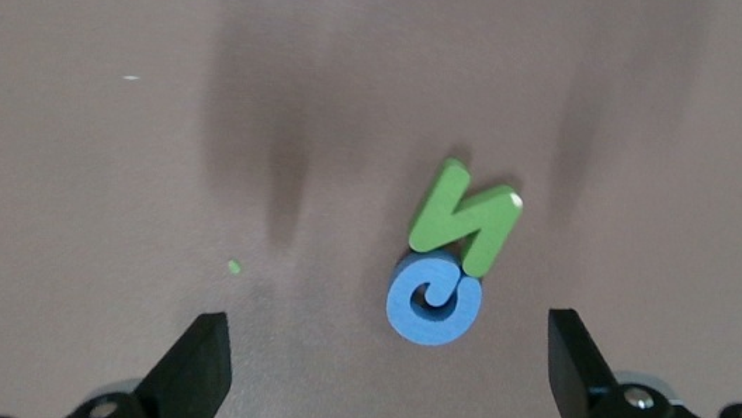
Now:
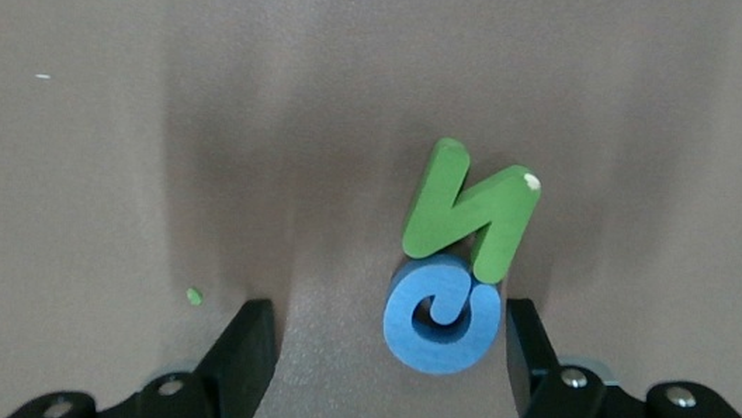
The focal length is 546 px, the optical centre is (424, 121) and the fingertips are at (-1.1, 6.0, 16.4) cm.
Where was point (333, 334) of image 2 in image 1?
[343, 307]
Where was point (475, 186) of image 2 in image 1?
[472, 198]
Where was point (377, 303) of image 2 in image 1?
[382, 284]
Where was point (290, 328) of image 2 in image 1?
[308, 299]
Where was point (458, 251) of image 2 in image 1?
[452, 249]
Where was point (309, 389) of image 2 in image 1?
[319, 349]
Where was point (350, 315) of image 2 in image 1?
[358, 293]
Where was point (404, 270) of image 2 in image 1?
[407, 260]
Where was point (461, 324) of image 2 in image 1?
[448, 307]
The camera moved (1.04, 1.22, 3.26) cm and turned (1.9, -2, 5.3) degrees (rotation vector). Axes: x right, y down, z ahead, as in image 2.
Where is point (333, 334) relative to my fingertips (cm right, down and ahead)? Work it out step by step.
Same point in image 1: (343, 307)
Lens distortion: small
Without the rotation = (343, 307) rotated by (-1.9, 2, -5.3) degrees = (380, 333)
Shift in x = 380 - 333 = 47 px
Pixels from centre = 380 - 424 = -44 px
Depth = (focal length · move right - pixels from centre · move ahead) / shift = (546 · 1.04 - (-44) · 3.26) / 47 = (567.84 - (-143.44)) / 47 = 711.28 / 47 = 15.1 cm
Right of the camera = (x - centre x) · depth / focal length = (333 - 424) · 15.1 / 546 = -2.5 cm
Down from the camera = (y - centre y) · depth / focal length = (334 - 121) · 15.1 / 546 = 5.9 cm
Offset = (right, down, depth) - fingertips = (-2.5, 5.9, 15.1) - (-1.1, 6.0, 16.4) = (-1.4, -0.1, -1.3) cm
Would closing now pinch that exact spot? yes
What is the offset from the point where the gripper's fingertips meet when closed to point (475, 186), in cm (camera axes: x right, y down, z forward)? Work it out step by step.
Same point in image 1: (472, 198)
Lens distortion: small
Without the rotation = (472, 198) rotated by (-1.9, 2, -5.3) degrees = (499, 211)
Shift in y = 211 - 186 = 25 px
Pixels from centre = 211 - 121 = 90 px
Depth = (focal length · move down - pixels from centre · move ahead) / shift = (546 · 1.22 - 90 · 3.26) / 25 = (666.12 - 293.4) / 25 = 372.72 / 25 = 14.9 cm
Right of the camera = (x - centre x) · depth / focal length = (475 - 424) · 14.9 / 546 = 1.4 cm
Down from the camera = (y - centre y) · depth / focal length = (186 - 121) · 14.9 / 546 = 1.8 cm
Offset = (right, down, depth) - fingertips = (1.4, 1.8, 14.9) - (-1.1, 6.0, 16.4) = (2.5, -4.2, -1.5) cm
Would closing now pinch that exact spot? no
